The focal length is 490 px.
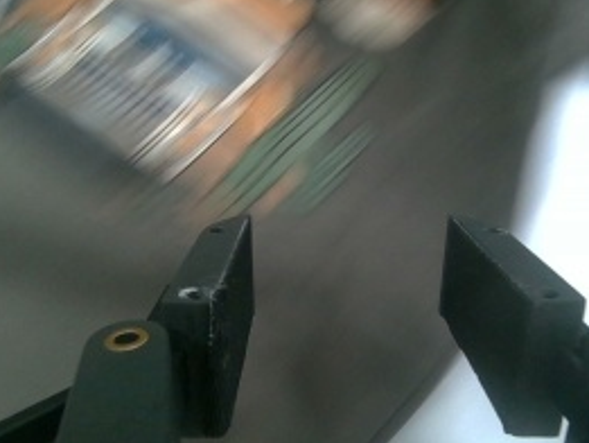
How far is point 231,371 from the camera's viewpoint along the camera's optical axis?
84 mm

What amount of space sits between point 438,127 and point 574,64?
57 millimetres

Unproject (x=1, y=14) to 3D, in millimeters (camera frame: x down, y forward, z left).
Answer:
(-98, 234, 139)

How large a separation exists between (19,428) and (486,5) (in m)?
0.211

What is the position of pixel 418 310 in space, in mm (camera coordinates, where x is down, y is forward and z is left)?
(25, 135, -34)

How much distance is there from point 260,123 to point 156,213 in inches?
1.97

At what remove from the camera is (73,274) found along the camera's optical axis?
162 millimetres

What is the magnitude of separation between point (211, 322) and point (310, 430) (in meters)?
0.058

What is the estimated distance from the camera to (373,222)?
6.27 inches

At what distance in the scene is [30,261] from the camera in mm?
165

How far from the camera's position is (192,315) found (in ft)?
0.239

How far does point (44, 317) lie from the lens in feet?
0.498

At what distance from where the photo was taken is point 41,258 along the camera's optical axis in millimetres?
165

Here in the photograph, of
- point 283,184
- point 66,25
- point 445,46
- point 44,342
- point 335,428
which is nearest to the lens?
point 335,428

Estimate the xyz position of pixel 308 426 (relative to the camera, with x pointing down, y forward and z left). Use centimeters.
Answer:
(4.9, 11.8, -0.3)

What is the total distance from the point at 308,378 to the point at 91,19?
190 mm

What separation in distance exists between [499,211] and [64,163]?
15.3cm

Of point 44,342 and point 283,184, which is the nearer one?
point 44,342

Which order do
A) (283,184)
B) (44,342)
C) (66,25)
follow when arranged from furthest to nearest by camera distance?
(66,25) > (283,184) > (44,342)

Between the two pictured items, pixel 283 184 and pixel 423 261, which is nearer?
pixel 423 261

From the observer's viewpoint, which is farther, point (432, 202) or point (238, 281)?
point (432, 202)

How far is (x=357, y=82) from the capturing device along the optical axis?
0.612ft

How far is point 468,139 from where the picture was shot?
6.61 inches
